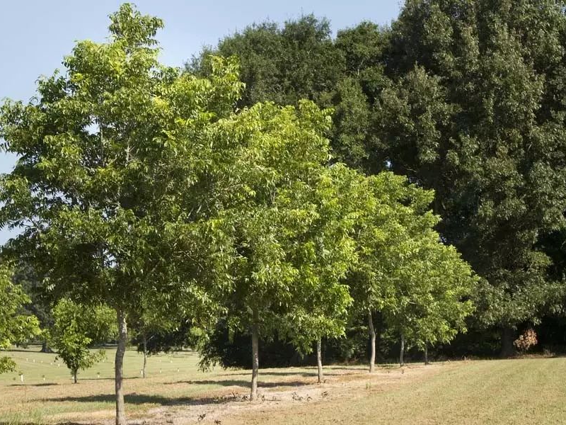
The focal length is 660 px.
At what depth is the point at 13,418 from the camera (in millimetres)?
13712

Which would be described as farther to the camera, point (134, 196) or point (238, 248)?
point (238, 248)

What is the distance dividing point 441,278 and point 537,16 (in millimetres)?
21563

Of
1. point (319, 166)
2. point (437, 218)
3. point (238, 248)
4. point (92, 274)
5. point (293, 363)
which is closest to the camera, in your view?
point (92, 274)

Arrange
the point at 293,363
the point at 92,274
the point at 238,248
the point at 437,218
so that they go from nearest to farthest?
the point at 92,274 < the point at 238,248 < the point at 437,218 < the point at 293,363

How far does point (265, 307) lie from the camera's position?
2140 centimetres

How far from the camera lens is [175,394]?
2562 centimetres

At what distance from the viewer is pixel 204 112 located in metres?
14.4

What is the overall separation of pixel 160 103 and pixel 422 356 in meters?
46.3

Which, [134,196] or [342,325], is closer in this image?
[134,196]

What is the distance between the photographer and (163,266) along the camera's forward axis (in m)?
13.7

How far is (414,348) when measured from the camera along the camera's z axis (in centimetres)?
5527

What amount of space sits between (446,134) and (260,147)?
3200 cm

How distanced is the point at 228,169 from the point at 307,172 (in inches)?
341

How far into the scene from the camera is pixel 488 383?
24.4m

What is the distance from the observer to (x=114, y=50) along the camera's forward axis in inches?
557

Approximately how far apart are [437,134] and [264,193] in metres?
29.3

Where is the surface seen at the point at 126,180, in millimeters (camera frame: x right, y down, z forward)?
(-3227, -651, 13634)

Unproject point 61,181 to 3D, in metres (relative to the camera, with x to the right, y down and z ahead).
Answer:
(-4.58, -0.64, 13.60)

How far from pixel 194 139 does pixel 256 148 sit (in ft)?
10.7

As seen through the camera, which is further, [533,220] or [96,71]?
[533,220]

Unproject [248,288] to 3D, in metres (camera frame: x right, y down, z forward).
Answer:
(-1.01, 2.23, 19.37)

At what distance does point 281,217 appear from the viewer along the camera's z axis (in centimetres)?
1859
